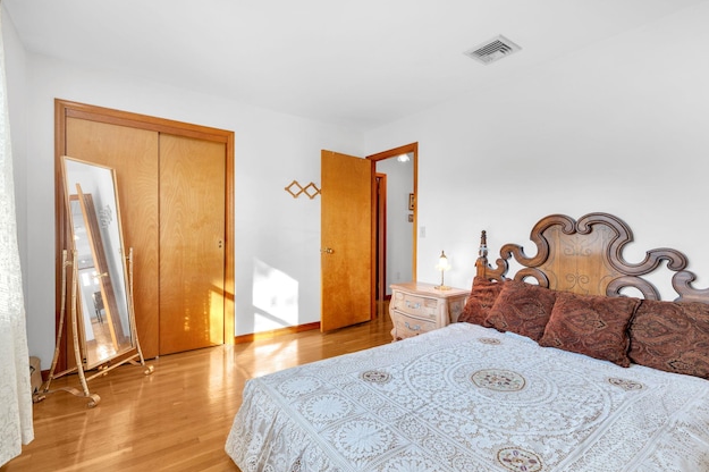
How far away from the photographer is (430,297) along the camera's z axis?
2917mm

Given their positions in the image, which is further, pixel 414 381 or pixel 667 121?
pixel 667 121

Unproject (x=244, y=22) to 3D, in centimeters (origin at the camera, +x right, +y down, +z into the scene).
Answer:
(-70, -137, 216)

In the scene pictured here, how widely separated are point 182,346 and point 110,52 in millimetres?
2602

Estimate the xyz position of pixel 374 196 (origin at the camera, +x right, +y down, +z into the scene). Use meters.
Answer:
(0.27, -0.52, 4.49)

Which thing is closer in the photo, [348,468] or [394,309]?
[348,468]

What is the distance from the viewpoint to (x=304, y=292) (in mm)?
4042

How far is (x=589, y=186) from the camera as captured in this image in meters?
2.38

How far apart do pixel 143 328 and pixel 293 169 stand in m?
2.21

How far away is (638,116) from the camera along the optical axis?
2.17 metres

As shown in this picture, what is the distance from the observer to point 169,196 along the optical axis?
10.6ft

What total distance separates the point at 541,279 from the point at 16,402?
3.21 m

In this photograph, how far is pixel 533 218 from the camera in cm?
268

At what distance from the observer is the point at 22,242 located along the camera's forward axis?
244 centimetres

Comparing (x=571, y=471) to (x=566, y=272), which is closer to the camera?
(x=571, y=471)

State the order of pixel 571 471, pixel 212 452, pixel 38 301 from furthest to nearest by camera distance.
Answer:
pixel 38 301, pixel 212 452, pixel 571 471

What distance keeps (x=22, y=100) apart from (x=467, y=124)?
353cm

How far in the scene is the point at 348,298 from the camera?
13.5 ft

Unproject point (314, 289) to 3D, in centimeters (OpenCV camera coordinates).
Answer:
(-49, 66, 412)

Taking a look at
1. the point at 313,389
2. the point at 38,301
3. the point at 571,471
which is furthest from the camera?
the point at 38,301

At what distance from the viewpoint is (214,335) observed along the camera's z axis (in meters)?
3.49

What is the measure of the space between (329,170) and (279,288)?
4.86ft

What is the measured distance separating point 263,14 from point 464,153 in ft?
6.76
